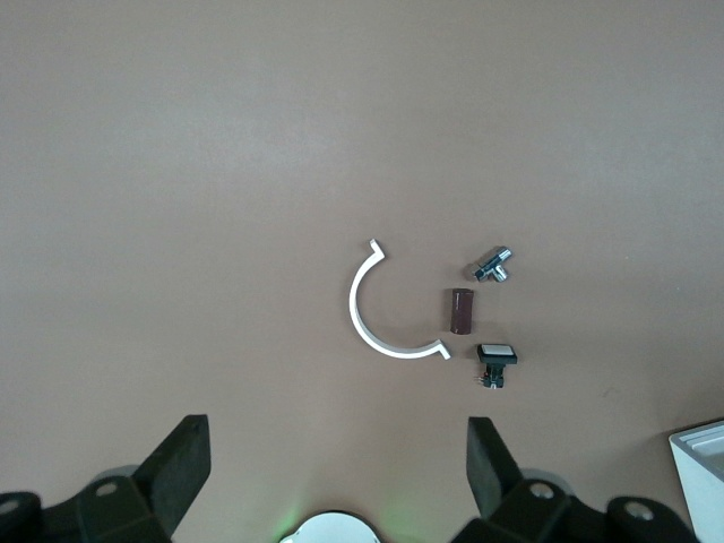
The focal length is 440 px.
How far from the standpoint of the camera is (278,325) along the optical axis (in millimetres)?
656

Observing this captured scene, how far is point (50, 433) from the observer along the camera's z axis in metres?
0.712

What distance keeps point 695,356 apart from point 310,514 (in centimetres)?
63.3

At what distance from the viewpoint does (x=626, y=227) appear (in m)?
0.600

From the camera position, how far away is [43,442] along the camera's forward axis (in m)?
0.716

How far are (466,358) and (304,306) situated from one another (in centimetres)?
25.1

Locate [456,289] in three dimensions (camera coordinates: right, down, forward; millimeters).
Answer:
(130, 18, 629)

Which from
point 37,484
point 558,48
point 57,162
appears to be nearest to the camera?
point 558,48

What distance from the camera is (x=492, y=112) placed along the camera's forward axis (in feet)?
1.917

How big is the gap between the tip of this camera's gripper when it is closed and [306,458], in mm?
582

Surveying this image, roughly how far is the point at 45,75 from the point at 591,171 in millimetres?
767

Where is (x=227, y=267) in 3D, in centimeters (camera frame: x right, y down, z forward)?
(-20.2, -1.3, 64.4)

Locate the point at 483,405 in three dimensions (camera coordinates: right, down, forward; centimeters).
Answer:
(17.8, 19.5, 65.9)

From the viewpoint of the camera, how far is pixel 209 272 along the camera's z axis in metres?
0.647

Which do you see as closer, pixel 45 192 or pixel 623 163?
pixel 623 163

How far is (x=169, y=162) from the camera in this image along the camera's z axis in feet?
2.040

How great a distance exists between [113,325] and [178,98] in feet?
1.157

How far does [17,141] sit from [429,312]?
64.5 centimetres

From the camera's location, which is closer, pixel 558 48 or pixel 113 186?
pixel 558 48

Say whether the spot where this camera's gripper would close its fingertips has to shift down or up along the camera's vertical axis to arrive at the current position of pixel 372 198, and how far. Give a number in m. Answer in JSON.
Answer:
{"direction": "up", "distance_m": 0.171}

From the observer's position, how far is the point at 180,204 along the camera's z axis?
2.072 ft

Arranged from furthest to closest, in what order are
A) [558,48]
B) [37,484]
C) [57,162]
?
[37,484] > [57,162] > [558,48]

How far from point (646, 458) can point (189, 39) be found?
35.38 inches

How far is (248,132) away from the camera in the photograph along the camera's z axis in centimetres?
60.8

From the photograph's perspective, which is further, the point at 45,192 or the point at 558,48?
the point at 45,192

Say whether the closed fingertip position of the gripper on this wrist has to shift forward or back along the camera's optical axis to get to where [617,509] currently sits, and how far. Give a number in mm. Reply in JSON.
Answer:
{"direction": "back", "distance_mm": 68}

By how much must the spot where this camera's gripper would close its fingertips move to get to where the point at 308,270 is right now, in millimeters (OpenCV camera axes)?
(-73, -70, 474)
